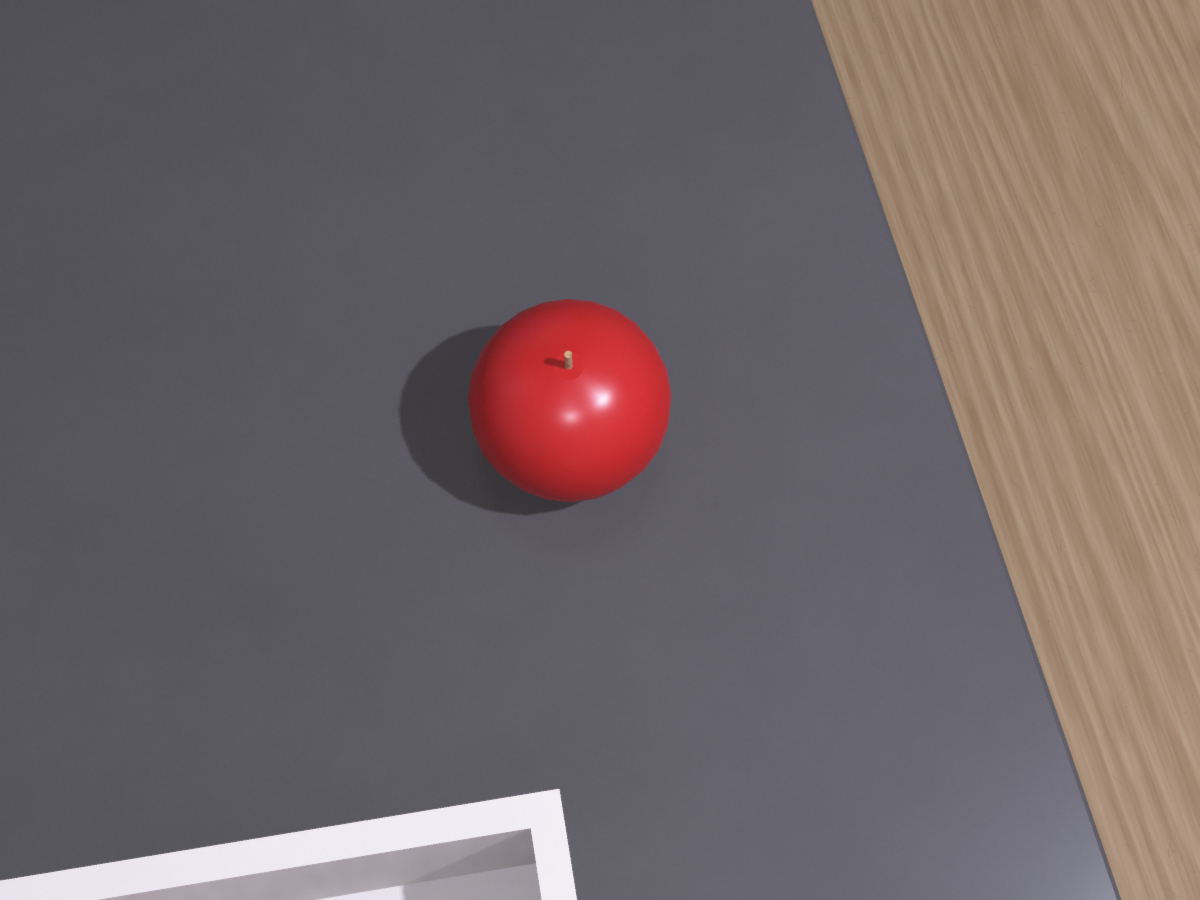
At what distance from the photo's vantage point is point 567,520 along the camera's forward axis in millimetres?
722

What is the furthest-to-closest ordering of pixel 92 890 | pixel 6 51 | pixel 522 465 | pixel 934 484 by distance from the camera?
pixel 6 51 > pixel 934 484 > pixel 522 465 > pixel 92 890

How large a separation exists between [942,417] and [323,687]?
0.781ft

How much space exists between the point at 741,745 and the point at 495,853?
0.098 meters

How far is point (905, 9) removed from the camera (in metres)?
1.597

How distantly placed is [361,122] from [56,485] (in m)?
0.177

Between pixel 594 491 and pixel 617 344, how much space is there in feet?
0.165

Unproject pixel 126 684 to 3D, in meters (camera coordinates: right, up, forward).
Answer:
(-0.162, -0.080, 0.702)

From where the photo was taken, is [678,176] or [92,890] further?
[678,176]

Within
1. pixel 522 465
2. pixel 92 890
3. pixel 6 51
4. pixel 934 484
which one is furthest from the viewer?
pixel 6 51

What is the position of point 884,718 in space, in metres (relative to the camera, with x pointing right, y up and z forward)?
(0.097, -0.091, 0.699)

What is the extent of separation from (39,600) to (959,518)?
0.322 metres

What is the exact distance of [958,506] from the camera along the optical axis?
2.375ft

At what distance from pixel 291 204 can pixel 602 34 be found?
0.136 meters

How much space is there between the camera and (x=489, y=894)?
2.218 ft

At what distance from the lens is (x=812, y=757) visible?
694mm

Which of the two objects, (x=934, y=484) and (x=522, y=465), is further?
(x=934, y=484)

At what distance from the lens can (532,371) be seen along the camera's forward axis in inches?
26.53

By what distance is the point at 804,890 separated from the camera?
679 mm

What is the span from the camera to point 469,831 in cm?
61.1

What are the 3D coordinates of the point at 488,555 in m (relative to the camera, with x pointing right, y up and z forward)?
(-0.039, -0.037, 0.718)

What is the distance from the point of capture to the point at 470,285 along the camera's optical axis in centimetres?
75.2
